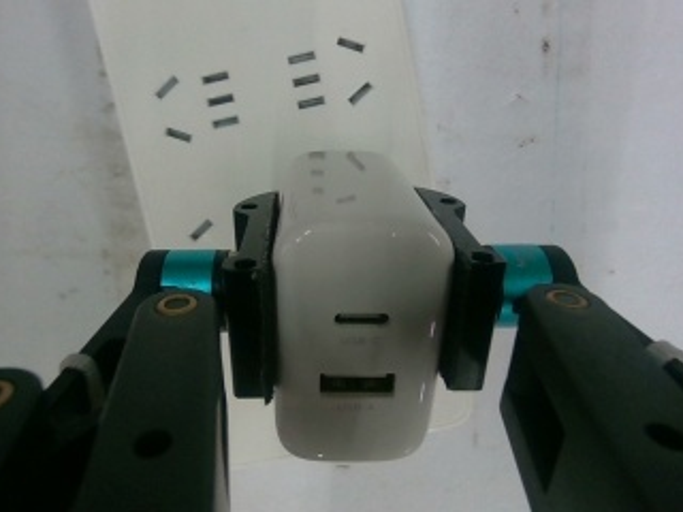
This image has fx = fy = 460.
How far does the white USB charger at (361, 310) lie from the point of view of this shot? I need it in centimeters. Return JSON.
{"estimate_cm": 8.8}
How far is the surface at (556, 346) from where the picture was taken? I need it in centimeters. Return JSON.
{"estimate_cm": 6.9}
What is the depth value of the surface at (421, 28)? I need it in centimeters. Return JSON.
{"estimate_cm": 15.8}
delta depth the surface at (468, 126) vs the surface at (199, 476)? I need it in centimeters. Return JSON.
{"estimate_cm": 11.7}
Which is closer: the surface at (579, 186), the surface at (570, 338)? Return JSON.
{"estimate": "surface at (570, 338)"}
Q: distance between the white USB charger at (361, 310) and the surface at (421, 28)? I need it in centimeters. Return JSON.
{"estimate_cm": 11.4}
